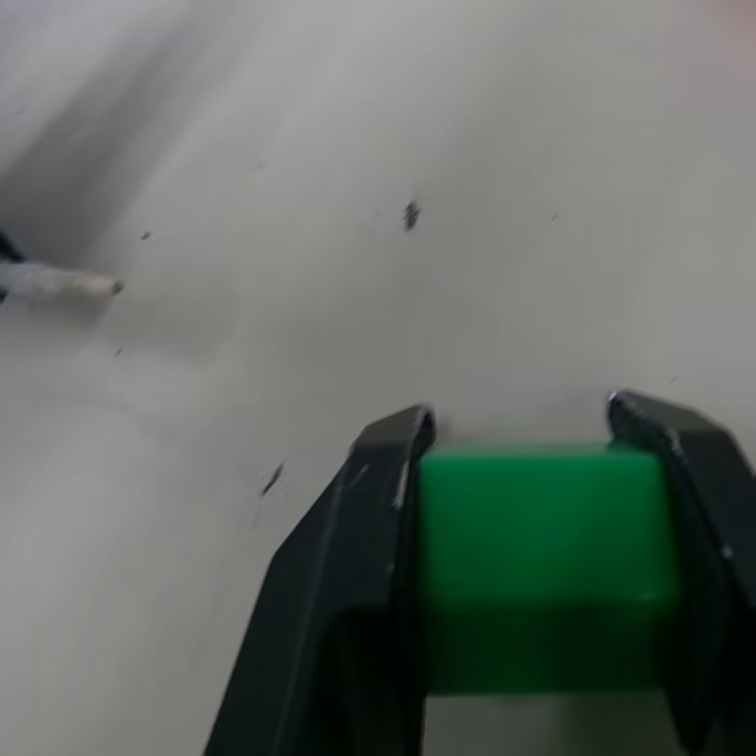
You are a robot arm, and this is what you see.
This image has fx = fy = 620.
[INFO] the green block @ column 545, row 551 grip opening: 1.1 inches
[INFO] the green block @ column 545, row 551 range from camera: 2.6 inches
